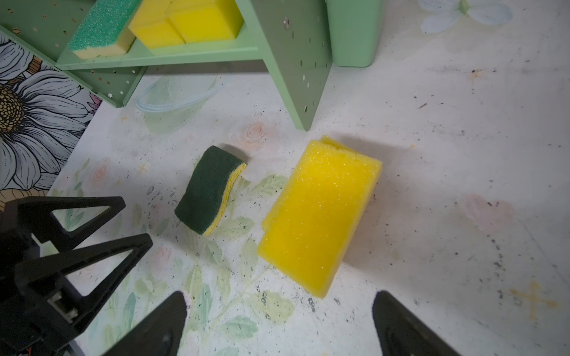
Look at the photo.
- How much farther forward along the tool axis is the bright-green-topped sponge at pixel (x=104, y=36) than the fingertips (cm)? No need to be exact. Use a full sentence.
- For the fingertips to be even with the bright-green-topped sponge at pixel (x=104, y=36), the arm must advance 27 cm.
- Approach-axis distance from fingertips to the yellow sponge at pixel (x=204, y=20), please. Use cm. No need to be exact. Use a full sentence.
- Looking down the gripper's axis, the fingertips are behind the yellow sponge at pixel (x=204, y=20) by 17 cm.
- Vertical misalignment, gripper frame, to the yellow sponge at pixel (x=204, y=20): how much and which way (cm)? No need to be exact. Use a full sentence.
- The vertical component of the yellow sponge at pixel (x=204, y=20)'s offset from the gripper axis, in the wrist image, is 13 cm up.
